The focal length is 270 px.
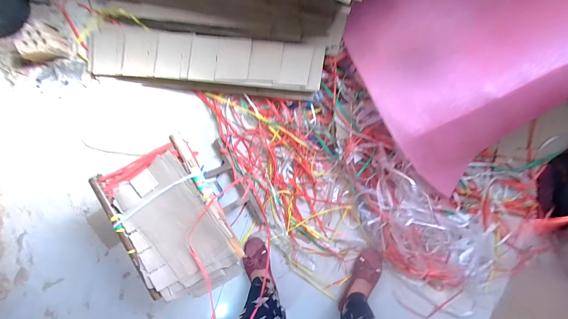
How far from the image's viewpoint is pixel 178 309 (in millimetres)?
951

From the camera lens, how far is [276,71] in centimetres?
79.9

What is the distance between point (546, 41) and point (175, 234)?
871mm

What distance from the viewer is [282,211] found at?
35.54 inches

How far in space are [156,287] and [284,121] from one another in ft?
1.836

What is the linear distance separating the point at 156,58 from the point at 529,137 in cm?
113.9

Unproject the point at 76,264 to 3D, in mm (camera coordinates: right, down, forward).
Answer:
(-738, 375, 975)

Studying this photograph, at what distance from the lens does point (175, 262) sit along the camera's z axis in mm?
610

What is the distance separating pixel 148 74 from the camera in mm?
845

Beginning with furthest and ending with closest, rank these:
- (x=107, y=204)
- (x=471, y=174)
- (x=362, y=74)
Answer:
(x=471, y=174)
(x=362, y=74)
(x=107, y=204)

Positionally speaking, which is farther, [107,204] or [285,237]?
[285,237]

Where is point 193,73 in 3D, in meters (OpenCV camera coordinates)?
(-0.274, -0.261, 0.830)

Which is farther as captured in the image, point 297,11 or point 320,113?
point 320,113

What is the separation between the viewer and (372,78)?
2.317ft

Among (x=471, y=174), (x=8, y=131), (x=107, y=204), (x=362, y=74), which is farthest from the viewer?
(x=8, y=131)

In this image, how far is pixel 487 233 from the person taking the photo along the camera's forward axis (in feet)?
2.755

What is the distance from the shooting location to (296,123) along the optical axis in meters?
0.860

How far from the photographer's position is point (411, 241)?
2.745ft

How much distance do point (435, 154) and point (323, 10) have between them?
0.473 metres

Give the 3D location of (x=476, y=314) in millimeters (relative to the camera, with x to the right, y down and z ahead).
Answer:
(612, 492, 874)

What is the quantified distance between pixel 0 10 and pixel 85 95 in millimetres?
315

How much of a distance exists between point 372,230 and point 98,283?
37.58 inches
